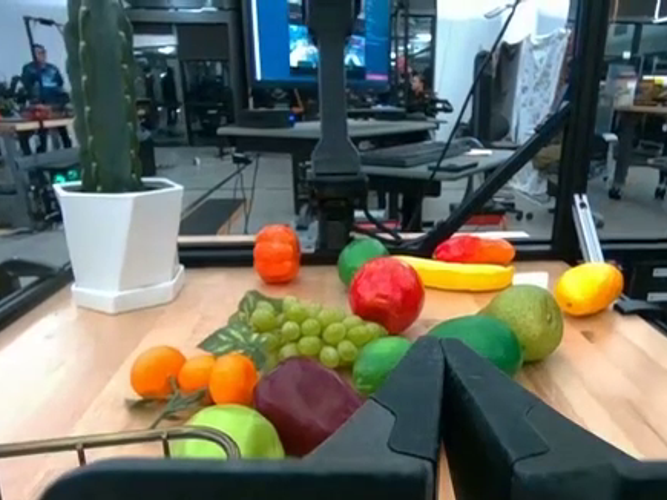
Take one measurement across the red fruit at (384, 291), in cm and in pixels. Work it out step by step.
Actual size ≈ 7.7 cm
Edge pixels: (354, 275), (419, 309)
Size in pixels = √((419 - 354)² + (309 - 275)²) = 73 px
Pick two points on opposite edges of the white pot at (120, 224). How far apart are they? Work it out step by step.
Actual size ≈ 13.6 cm
Edge pixels: (118, 194), (125, 310)
Size in pixels = √((125 - 118)² + (310 - 194)²) = 116 px
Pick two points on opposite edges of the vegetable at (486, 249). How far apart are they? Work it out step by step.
Actual size ≈ 10.5 cm
Edge pixels: (438, 248), (514, 251)
Size in pixels = √((514 - 438)² + (251 - 248)²) = 76 px
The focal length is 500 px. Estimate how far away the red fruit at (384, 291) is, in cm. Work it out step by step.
Distance from the camera = focal length × actual size / size in pixels = 500 × 7.7 / 73 = 52.7 cm
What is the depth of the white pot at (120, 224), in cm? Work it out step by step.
Distance from the camera = focal length × actual size / size in pixels = 500 × 13.6 / 116 = 58.6 cm
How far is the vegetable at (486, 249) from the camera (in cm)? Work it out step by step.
Distance from the camera = focal length × actual size / size in pixels = 500 × 10.5 / 76 = 69.1 cm
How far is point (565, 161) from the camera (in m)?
0.75
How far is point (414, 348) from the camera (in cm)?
10.1
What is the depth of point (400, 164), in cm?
125.5
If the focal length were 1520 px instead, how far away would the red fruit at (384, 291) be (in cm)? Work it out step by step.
Distance from the camera = focal length × actual size / size in pixels = 1520 × 7.7 / 73 = 160.3 cm
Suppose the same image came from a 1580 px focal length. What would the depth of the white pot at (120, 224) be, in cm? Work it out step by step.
Distance from the camera = focal length × actual size / size in pixels = 1580 × 13.6 / 116 = 185.2 cm
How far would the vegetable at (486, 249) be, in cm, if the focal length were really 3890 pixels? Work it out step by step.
Distance from the camera = focal length × actual size / size in pixels = 3890 × 10.5 / 76 = 537.4 cm
